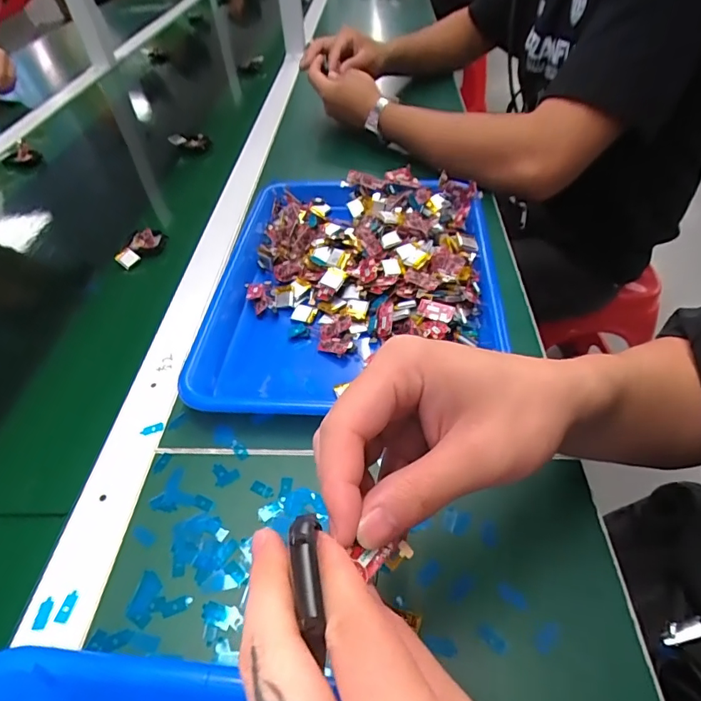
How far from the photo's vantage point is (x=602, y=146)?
1.675 ft

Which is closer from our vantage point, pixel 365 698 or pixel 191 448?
pixel 365 698

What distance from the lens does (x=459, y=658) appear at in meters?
0.25

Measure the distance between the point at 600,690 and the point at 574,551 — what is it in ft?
0.22

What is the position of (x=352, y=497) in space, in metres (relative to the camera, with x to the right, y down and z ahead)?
(0.001, 0.055, 0.176)

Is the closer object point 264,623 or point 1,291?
point 264,623

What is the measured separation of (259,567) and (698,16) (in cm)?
63.1

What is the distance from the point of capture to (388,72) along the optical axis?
81.8cm

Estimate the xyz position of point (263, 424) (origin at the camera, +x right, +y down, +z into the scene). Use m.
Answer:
(-0.066, 0.056, 0.354)

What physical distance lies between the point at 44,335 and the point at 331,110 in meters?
0.92

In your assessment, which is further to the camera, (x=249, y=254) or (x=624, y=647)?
(x=249, y=254)

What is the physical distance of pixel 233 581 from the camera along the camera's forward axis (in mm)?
278

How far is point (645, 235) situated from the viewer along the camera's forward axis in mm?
740

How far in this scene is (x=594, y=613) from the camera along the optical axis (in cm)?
25.7

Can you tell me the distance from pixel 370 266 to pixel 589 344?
0.99 metres

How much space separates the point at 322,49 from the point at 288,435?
0.64 meters

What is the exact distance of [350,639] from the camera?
13.1 centimetres

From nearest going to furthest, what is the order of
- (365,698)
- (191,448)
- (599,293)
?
1. (365,698)
2. (191,448)
3. (599,293)

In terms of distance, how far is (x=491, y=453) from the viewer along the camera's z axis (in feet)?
0.61

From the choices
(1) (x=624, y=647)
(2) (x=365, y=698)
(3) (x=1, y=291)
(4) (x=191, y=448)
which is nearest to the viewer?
(2) (x=365, y=698)

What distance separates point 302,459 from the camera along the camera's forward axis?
33.2 centimetres

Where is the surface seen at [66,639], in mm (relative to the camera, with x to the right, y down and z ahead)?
(-157, 160, 260)
